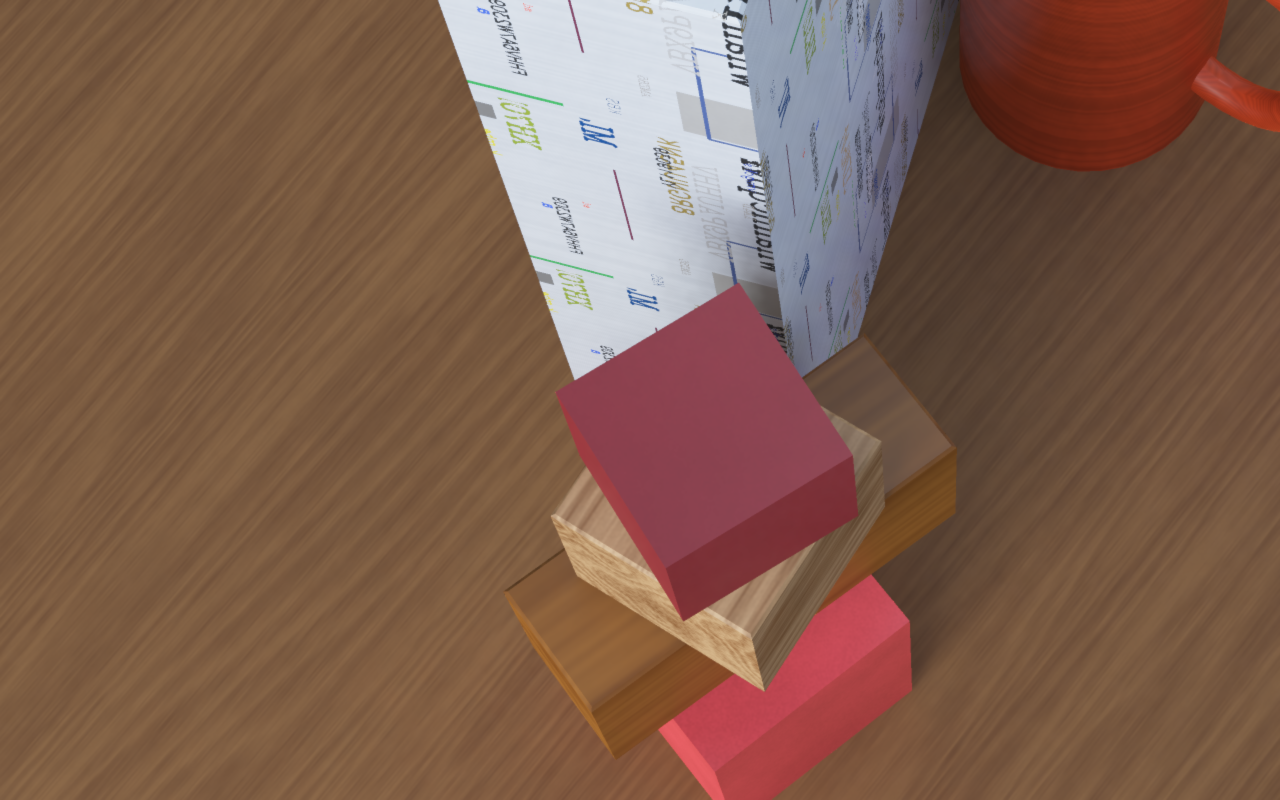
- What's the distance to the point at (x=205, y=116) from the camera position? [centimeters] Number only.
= 79.4
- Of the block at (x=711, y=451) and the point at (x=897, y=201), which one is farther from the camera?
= point at (x=897, y=201)
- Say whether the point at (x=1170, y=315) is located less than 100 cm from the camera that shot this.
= yep
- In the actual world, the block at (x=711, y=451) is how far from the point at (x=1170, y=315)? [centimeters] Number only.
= 25.1
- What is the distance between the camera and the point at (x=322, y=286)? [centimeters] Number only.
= 77.5
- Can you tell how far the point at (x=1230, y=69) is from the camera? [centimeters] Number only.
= 77.0
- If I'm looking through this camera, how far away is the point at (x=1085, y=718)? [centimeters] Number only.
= 72.0
